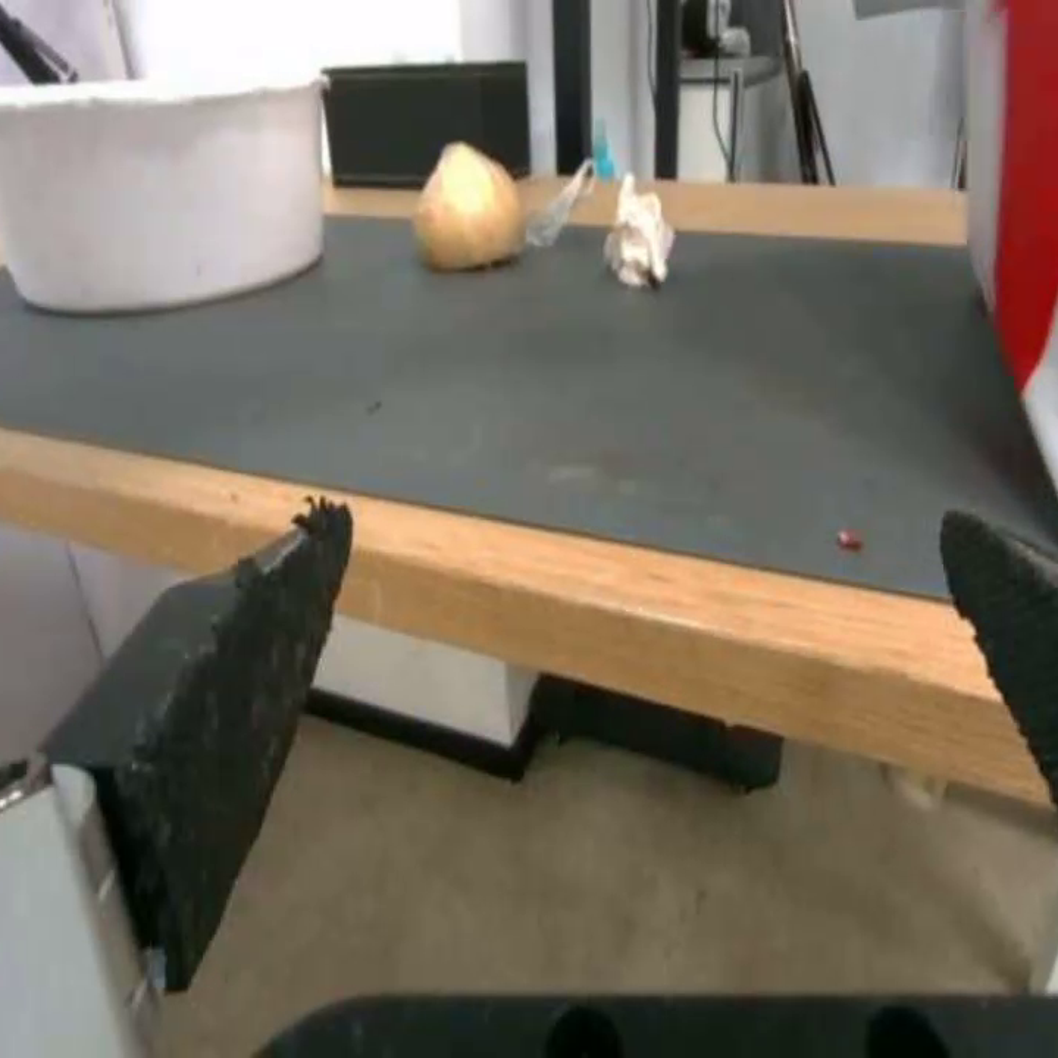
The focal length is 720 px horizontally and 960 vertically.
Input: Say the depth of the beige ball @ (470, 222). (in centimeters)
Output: 48.0
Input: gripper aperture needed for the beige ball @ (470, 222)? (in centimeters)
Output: 7.2
